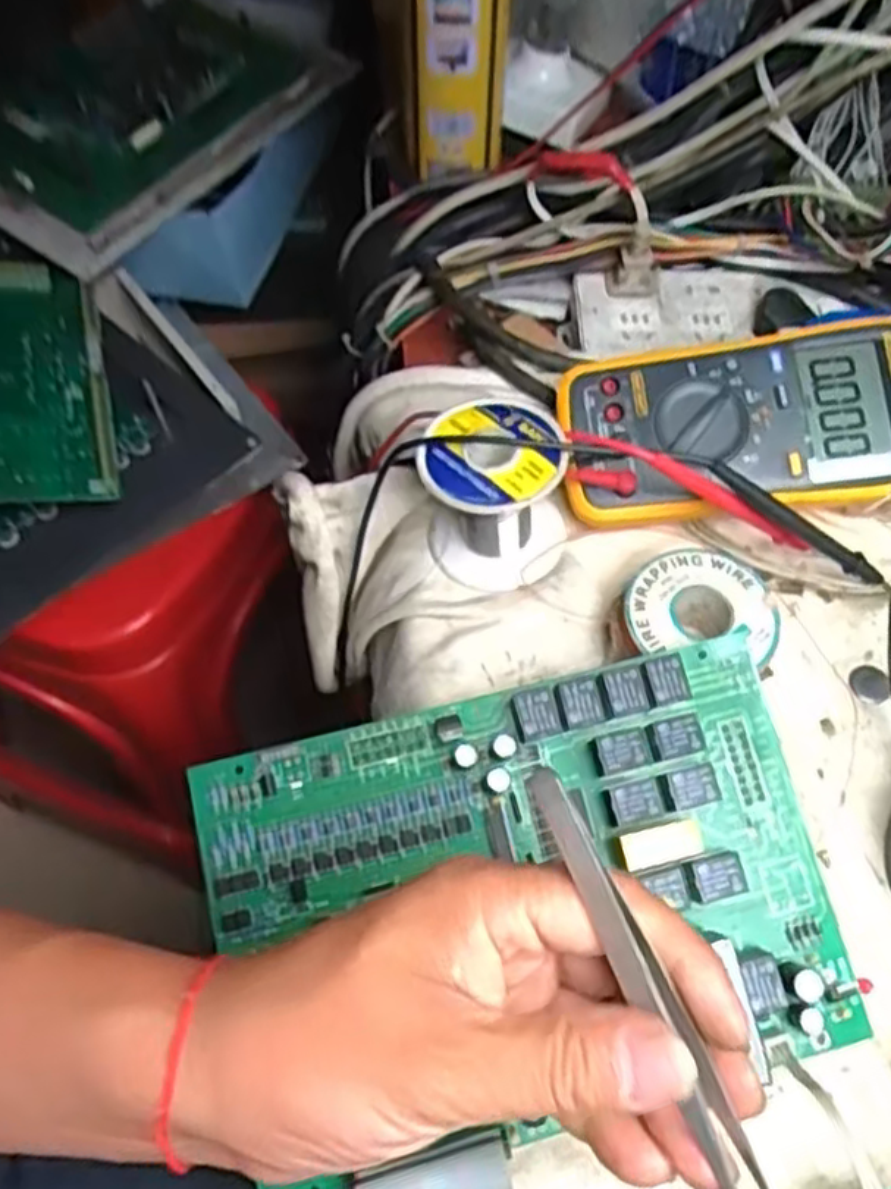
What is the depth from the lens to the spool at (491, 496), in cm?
42.2
